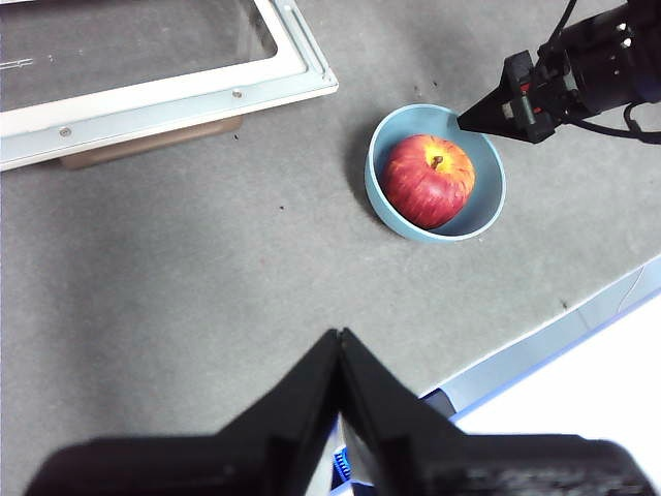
[request] Would the blue bowl at column 414, row 119 be to the right of the fingers in this picture? Yes or no?
[reply] yes
[request] Which way along the left-right axis of the frame is the hand from the apple?
[reply] left
